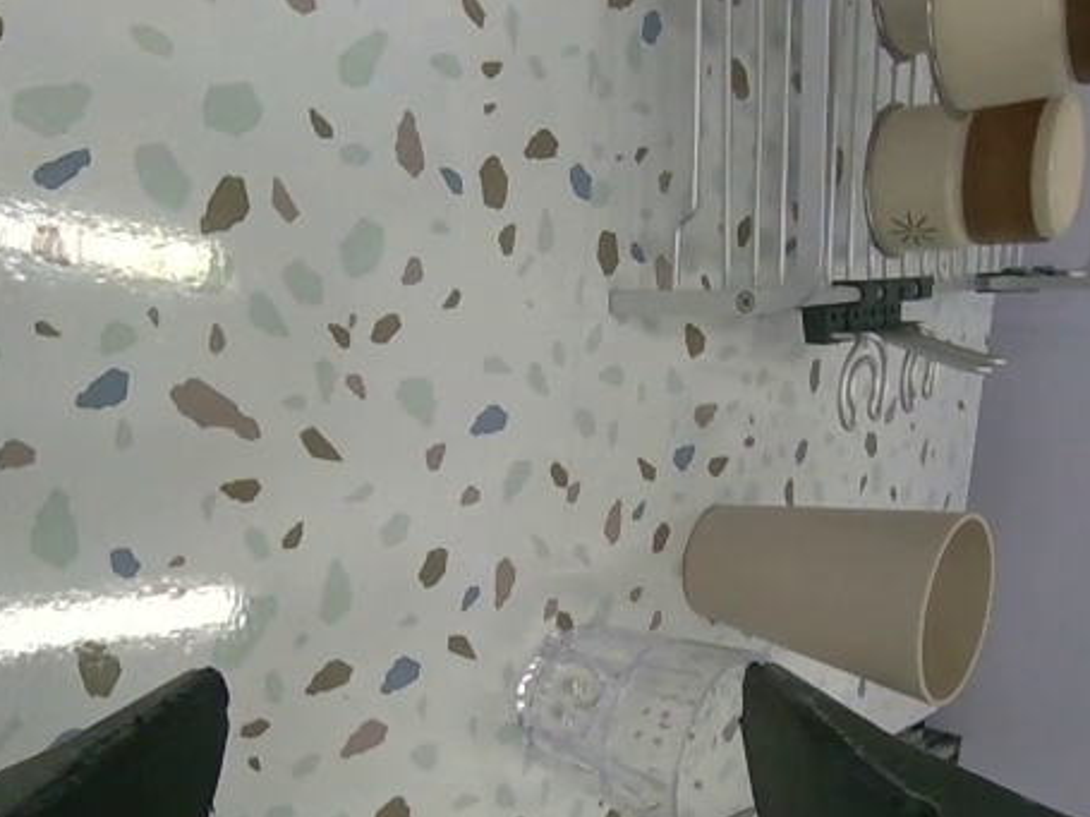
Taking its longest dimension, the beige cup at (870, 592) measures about 14.2 centimeters.
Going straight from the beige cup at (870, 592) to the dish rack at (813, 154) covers 18.1 centimeters.
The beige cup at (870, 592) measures 7.2 centimeters across.
